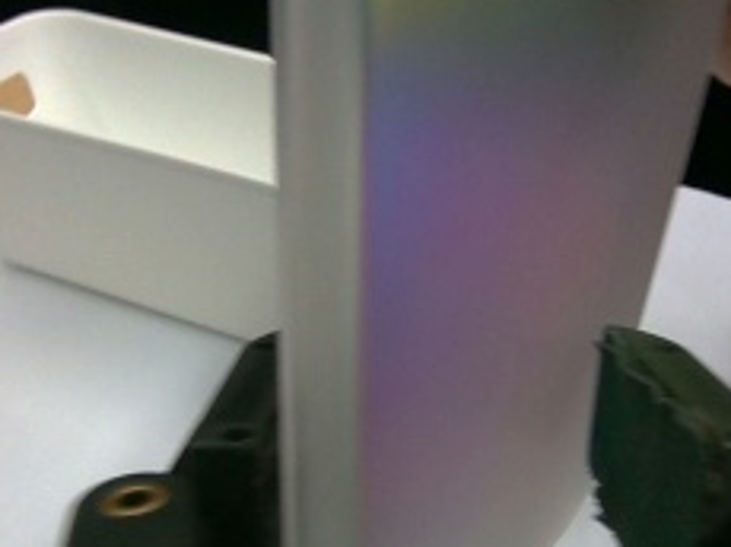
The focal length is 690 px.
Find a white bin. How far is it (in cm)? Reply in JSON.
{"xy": [103, 170], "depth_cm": 27.0}
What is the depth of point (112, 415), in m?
0.289
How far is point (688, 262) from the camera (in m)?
0.392
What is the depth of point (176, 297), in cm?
31.2
